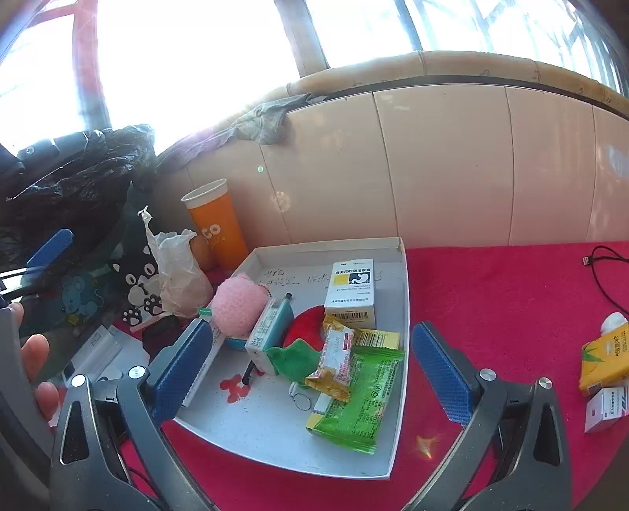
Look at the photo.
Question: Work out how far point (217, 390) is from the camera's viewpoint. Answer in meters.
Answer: approx. 0.234 m

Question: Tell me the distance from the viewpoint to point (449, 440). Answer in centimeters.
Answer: approx. 13.1 cm

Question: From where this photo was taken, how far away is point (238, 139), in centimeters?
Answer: approx. 37.3 cm

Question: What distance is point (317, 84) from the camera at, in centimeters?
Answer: approx. 30.8 cm

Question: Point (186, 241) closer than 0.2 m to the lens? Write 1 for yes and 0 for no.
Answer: 0

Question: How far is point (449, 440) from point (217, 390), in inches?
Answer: approx. 9.6 in

